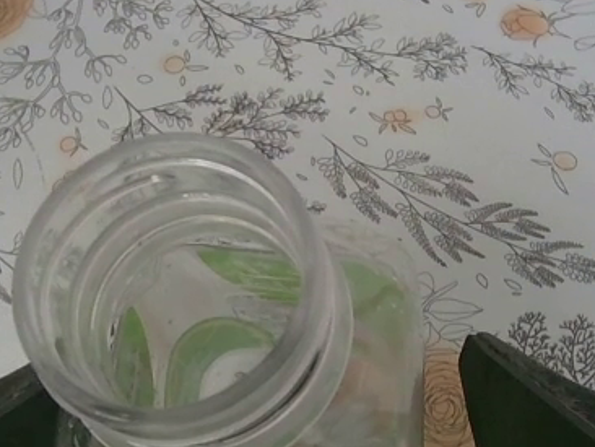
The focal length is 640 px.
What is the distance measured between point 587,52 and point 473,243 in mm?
97

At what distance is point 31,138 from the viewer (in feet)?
0.862

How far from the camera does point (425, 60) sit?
26.3cm

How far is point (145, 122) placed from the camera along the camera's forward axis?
0.261m

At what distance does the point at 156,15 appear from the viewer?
11.27 inches

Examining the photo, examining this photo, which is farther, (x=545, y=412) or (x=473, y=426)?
(x=473, y=426)

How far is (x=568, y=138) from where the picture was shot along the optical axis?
242 millimetres

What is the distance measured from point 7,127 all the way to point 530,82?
213 mm

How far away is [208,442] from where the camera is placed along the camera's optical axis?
94mm

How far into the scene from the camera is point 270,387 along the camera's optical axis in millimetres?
92

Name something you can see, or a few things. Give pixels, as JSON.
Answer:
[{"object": "capless bottle", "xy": [213, 364]}]

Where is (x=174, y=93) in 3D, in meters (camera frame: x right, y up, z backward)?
(-0.051, 0.053, -0.267)

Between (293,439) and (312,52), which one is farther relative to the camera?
(312,52)

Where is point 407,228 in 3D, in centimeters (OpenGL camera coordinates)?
(4.0, -0.2, -23.1)

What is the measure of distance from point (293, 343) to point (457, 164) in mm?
163

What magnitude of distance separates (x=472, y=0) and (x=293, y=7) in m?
0.076

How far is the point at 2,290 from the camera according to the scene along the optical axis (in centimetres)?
23.4

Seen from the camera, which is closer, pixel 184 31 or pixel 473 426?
pixel 473 426
